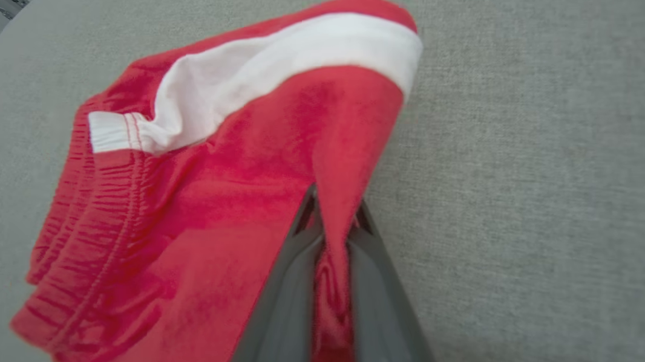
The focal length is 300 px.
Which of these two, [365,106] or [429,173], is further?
[429,173]

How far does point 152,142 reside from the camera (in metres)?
0.129

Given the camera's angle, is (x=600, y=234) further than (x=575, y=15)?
No

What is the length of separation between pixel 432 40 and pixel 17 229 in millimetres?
304

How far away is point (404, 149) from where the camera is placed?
0.451ft

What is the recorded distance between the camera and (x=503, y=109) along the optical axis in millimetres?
131

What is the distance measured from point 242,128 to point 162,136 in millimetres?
40

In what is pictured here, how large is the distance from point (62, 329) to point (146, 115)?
0.098m

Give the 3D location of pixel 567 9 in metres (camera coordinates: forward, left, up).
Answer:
(0.139, -0.121, 0.084)

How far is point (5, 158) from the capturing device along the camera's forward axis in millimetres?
243

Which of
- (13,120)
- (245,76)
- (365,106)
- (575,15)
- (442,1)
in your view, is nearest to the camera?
(365,106)

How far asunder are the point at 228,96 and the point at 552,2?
6.56 inches

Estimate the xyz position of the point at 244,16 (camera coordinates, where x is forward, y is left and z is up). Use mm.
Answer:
(207, 56, 118)

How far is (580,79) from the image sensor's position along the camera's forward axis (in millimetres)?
126

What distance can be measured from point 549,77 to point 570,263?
0.081 meters

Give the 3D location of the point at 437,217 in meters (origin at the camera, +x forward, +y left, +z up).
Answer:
(0.125, -0.048, -0.015)

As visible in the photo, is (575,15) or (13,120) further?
(13,120)

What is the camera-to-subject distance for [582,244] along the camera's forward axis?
4.25 inches

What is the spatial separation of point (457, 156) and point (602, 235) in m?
0.058

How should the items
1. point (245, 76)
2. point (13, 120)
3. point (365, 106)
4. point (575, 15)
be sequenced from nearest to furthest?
1. point (365, 106)
2. point (245, 76)
3. point (575, 15)
4. point (13, 120)

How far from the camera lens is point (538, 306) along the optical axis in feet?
0.350

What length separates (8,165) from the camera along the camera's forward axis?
0.239 meters

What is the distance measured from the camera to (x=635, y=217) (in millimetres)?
105
